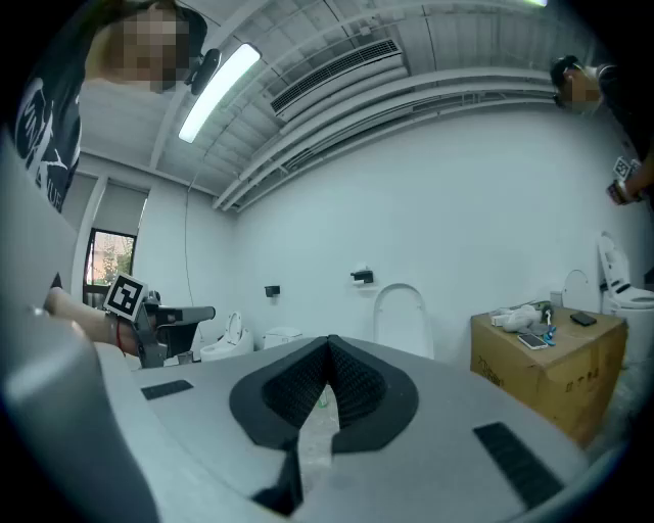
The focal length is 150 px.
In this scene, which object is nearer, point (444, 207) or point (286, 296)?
point (444, 207)

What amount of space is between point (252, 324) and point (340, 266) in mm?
1565

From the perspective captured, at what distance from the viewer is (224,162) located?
1738 millimetres

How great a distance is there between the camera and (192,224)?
189.6cm

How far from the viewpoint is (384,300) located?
3.318 ft

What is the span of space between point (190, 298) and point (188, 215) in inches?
49.75

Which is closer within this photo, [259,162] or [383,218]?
[383,218]

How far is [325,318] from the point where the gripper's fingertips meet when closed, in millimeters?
1425

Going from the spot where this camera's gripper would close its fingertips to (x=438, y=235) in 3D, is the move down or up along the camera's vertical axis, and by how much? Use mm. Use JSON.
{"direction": "up", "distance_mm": 254}

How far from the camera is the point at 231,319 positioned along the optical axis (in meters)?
1.719

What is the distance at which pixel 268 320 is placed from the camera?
1.835m

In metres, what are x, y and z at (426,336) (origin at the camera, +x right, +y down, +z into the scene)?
(0.608, 0.463, 0.801)

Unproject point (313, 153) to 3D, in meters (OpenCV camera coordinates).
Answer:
(-0.175, -1.316, 1.662)

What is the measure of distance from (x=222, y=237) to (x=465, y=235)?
314.3cm

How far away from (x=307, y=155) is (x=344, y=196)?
0.793 m

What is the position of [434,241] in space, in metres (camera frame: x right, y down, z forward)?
(0.827, -0.153, 1.050)

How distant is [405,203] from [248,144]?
200.5 cm

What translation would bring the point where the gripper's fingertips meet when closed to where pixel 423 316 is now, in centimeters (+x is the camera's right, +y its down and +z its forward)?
(61.0, 29.1, 74.5)

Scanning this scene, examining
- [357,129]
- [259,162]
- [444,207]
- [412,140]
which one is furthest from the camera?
[259,162]

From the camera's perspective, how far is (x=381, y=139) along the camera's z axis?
53.38 inches

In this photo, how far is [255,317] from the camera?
196.9 centimetres

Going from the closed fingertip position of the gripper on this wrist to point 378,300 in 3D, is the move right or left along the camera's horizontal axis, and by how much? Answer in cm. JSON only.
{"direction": "right", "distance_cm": 35.8}

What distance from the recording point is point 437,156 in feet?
3.497

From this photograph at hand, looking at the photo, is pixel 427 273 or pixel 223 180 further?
pixel 223 180

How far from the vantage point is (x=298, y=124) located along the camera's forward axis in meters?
1.244

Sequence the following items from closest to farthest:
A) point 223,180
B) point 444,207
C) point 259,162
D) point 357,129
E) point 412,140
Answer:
point 444,207
point 412,140
point 357,129
point 259,162
point 223,180

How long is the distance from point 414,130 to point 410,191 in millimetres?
769
